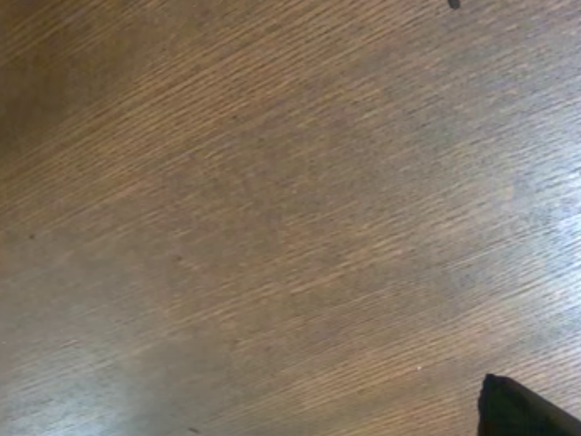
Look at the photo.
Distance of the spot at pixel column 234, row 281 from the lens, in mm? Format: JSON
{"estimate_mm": 257}

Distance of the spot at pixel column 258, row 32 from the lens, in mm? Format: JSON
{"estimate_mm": 221}

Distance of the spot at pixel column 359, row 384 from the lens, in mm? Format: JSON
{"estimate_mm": 271}

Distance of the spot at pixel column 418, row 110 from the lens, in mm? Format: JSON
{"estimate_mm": 229}

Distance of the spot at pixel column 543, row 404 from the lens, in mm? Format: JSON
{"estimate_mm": 84}

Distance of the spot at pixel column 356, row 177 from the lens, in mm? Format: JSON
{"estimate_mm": 239}

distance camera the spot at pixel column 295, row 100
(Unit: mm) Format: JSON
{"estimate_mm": 229}

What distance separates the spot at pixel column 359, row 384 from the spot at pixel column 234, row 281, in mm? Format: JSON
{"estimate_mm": 79}

